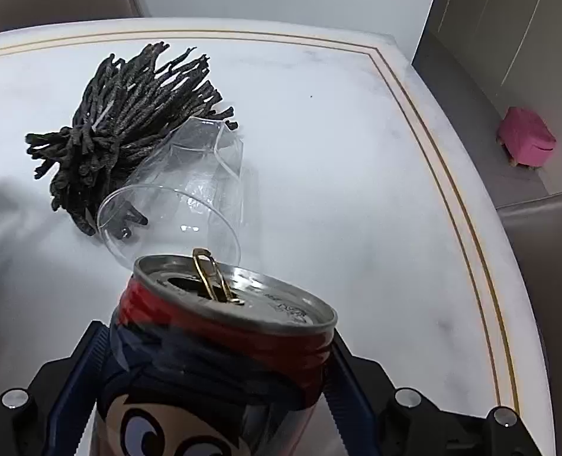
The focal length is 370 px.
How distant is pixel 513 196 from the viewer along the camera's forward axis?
1.48m

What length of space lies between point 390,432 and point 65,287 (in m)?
0.17

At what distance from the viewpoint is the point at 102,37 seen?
1.076ft

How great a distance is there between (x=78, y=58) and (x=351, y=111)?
272 millimetres

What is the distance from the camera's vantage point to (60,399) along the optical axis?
6.6 cm

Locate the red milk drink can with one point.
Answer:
[206,422]

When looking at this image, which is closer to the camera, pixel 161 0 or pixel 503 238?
pixel 503 238

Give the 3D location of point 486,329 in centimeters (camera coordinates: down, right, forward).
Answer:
(6.3, 13.5, 20.1)

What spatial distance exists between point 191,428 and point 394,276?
0.543 ft

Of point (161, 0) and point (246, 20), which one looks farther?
point (161, 0)

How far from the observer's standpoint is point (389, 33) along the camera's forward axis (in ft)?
3.03

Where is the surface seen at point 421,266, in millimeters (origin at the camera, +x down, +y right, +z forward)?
(23, 90, 219)

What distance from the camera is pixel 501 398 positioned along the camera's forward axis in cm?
17.5

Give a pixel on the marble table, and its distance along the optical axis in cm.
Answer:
(359, 162), 26.3 cm

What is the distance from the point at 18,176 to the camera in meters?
0.20

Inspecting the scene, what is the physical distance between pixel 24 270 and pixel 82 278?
0.04m

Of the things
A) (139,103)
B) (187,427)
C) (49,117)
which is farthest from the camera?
(49,117)

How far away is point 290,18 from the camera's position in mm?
857

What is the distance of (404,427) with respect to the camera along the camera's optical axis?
71mm
